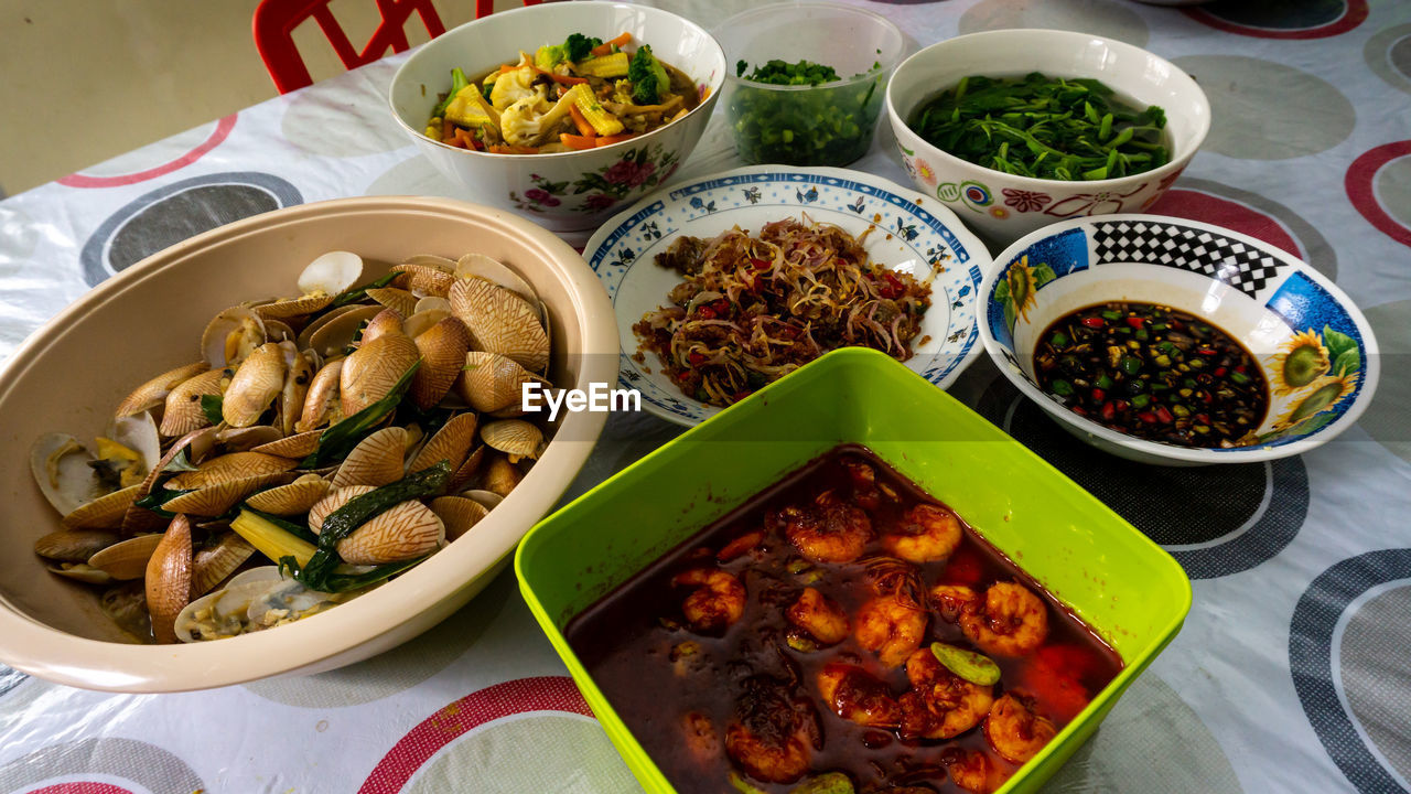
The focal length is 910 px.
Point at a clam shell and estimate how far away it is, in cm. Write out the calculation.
Position in the image: (230, 469)
Endpoints: (167, 482), (292, 461)
Size in pixels = √((292 - 167)² + (482 - 461)²) = 127 px
Physical size ≈ 5.2 cm
Distance from the camera = focal length × physical size / size in pixels = 910 × 5.2 / 127 = 37.3 cm
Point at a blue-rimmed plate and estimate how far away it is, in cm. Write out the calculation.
Position in the image: (777, 200)
Endpoints: (589, 261), (987, 253)
Size in pixels = √((987 - 589)² + (261 - 253)²) = 398 px
Physical size ≈ 22.8 cm
Distance from the camera = focal length × physical size / size in pixels = 910 × 22.8 / 398 = 52.1 cm
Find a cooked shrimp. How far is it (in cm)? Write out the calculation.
Position in the image: (772, 732)
Endpoints: (755, 676), (787, 782)
Size in pixels = √((787 - 755)² + (782 - 676)²) = 111 px
Physical size ≈ 3.8 cm
Distance from the camera = focal length × physical size / size in pixels = 910 × 3.8 / 111 = 31.2 cm
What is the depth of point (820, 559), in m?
0.357
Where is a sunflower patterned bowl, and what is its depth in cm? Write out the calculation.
Position in the image: (1205, 288)
Endpoints: (991, 271), (1377, 373)
Size in pixels = √((1377 - 991)² + (373 - 271)²) = 399 px
Physical size ≈ 19.8 cm
Distance from the camera = focal length × physical size / size in pixels = 910 × 19.8 / 399 = 45.2 cm
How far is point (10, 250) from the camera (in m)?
0.587
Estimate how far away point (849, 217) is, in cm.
53.7
